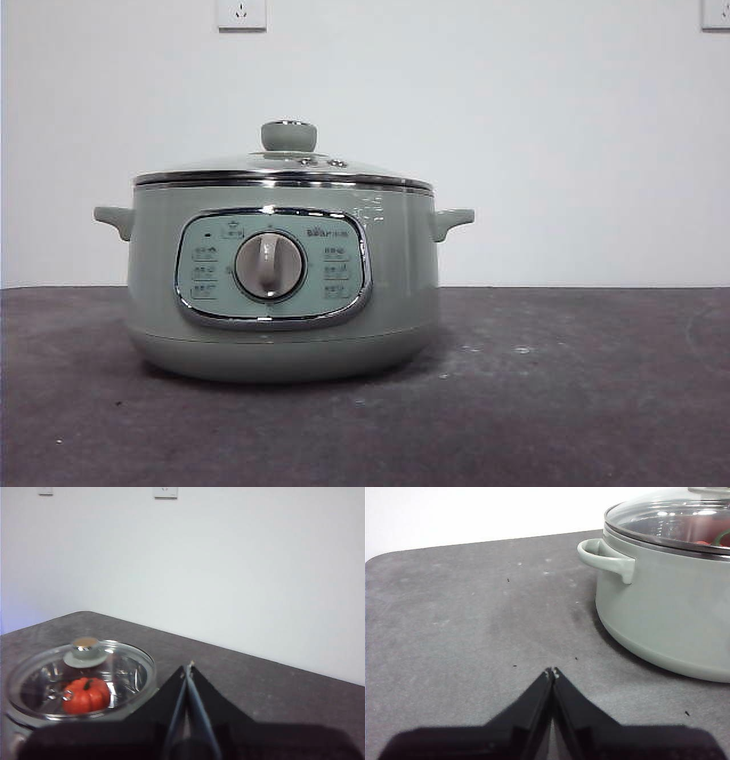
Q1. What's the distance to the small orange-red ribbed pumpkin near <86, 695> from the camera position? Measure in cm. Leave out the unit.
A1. 44.6

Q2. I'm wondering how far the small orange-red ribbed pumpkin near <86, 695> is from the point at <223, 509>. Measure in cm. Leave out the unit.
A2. 61.4

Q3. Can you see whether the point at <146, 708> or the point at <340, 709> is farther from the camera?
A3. point at <340, 709>

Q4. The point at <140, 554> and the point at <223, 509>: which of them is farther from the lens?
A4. point at <140, 554>

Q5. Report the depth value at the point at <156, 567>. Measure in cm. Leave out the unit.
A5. 90.8

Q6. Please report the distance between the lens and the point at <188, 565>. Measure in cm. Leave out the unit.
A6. 85.1

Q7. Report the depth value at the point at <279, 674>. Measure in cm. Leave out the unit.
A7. 74.8

